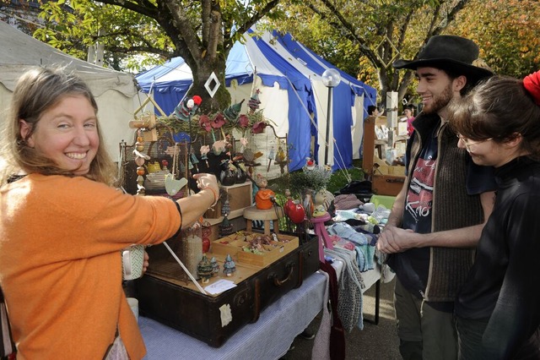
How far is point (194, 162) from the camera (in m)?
1.72
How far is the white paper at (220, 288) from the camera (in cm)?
144.5
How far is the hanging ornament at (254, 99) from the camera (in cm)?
210.1
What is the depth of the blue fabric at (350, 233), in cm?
262.1
